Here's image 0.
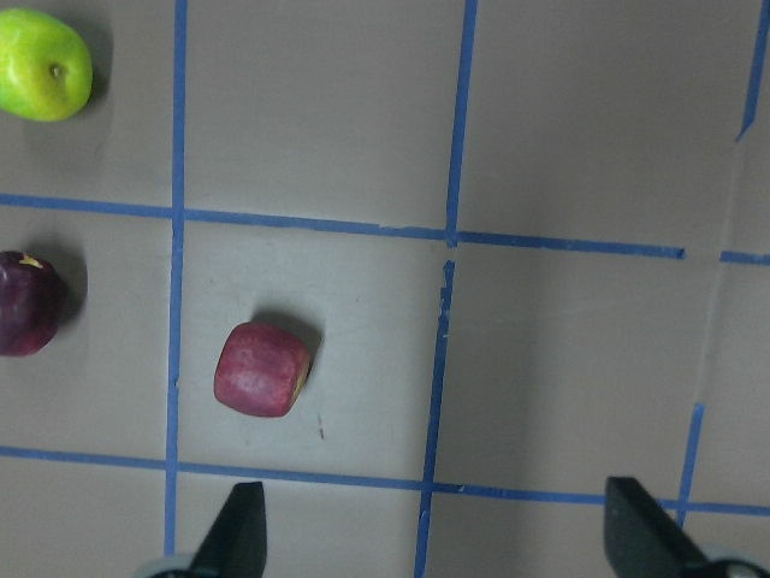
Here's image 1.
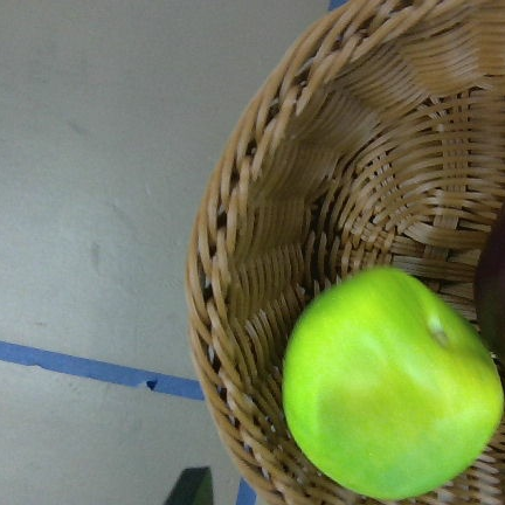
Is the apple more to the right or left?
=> right
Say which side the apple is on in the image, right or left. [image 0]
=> left
